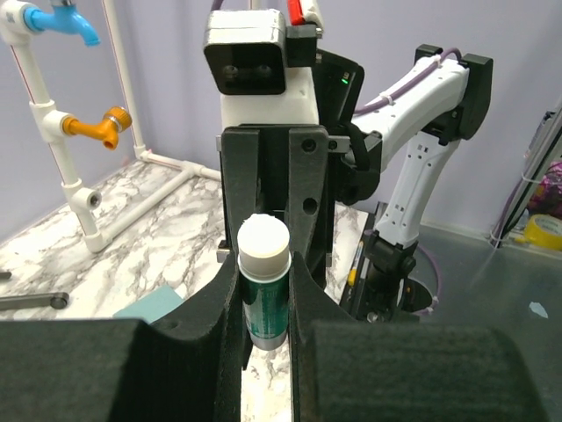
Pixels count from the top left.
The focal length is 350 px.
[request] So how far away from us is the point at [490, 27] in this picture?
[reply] Somewhere near 0.643m.
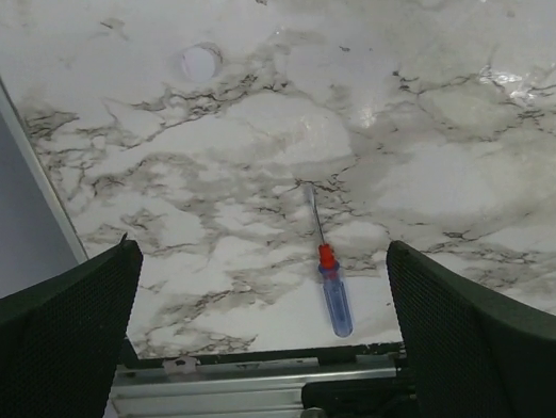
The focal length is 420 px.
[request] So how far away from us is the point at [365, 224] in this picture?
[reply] Somewhere near 0.294m.
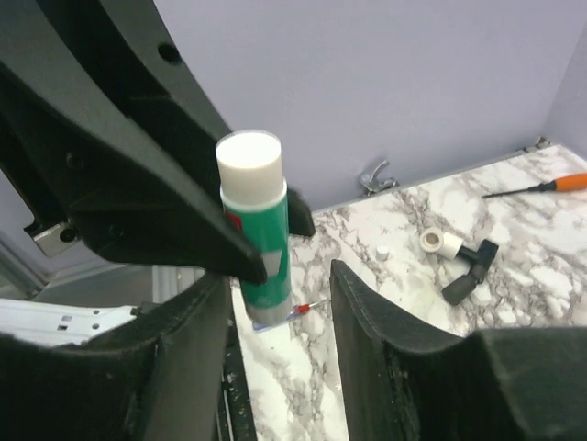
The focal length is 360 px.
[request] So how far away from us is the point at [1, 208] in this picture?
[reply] Somewhere near 0.542m.
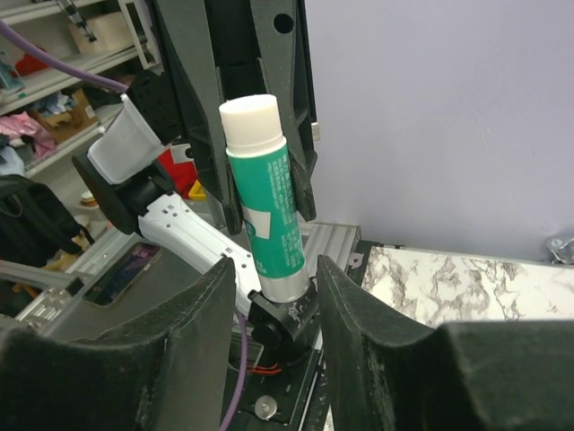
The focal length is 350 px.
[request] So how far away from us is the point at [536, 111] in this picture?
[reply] Somewhere near 0.474m.
